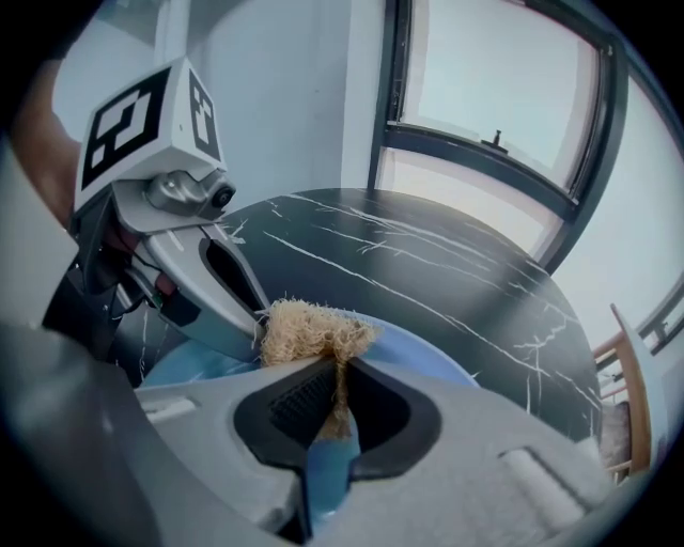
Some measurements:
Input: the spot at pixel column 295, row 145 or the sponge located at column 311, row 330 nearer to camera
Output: The sponge located at column 311, row 330.
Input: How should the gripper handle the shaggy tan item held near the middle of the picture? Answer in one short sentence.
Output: Pinch it firmly enough that it doesn't slip, without pulling its loose fibres apart.
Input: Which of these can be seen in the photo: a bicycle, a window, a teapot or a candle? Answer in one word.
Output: Window
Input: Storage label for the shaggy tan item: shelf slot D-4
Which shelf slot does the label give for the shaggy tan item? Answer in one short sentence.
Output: The label gives shelf slot D-4.
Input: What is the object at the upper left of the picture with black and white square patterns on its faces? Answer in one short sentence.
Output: It is a white cube printed with black and white markers, mounted on a gripper.
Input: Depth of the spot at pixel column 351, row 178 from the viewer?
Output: 0.491 meters.
